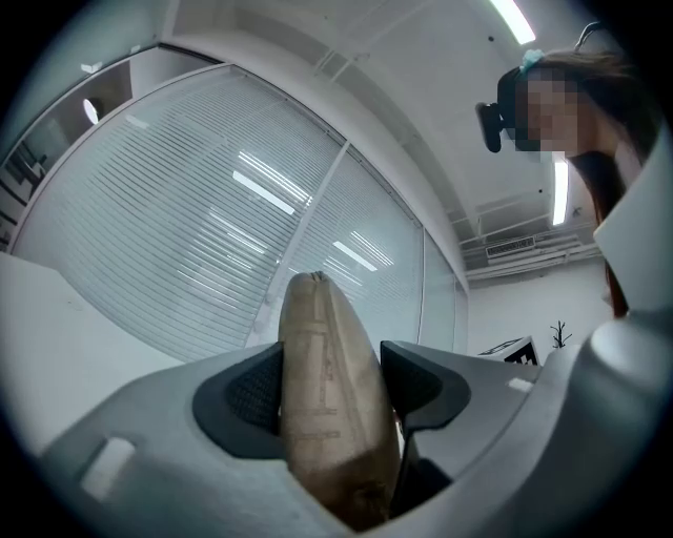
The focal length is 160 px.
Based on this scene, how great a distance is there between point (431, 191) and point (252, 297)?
2.742 m

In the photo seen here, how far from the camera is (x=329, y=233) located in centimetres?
75.5

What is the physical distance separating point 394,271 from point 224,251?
96.2cm

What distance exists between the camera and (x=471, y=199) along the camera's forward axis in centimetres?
199.3

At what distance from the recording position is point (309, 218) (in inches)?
26.88

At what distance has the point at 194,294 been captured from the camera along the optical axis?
37.9cm

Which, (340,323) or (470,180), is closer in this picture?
(340,323)

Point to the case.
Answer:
[329,398]

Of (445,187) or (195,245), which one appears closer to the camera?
(195,245)

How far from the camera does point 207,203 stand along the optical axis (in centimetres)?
44.8

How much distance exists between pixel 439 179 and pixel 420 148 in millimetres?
567

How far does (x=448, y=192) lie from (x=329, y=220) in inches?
96.38

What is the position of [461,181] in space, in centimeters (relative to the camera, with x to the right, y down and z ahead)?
(186.7, -126.7, 184.6)

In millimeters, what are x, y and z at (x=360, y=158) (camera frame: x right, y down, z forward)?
(188, -851, 1107)

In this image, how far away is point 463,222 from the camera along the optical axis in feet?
7.965

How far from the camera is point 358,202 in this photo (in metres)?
0.960

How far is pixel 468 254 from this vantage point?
289.6cm

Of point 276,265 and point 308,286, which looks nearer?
point 308,286
